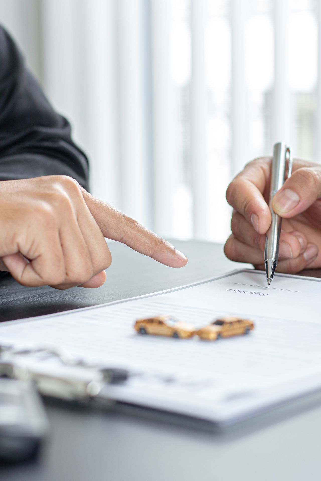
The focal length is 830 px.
Between the yellow toy car near <164, 327> and the silver ballpoint pen near <275, 223>, which is at greater depth?
The silver ballpoint pen
Work out how far the pen clip near <289, 162> is from the camera's viewpoint. In cm, please.
81.3 cm
Relative to the camera, is point <33, 218> nearer than point <136, 407>? Return a boolean.
False
What's the camera's distance to point <273, 224>? In cm, please.
73.2 cm
Is the camera more than 100 cm away from point <78, 209>? Return a boolean.
False
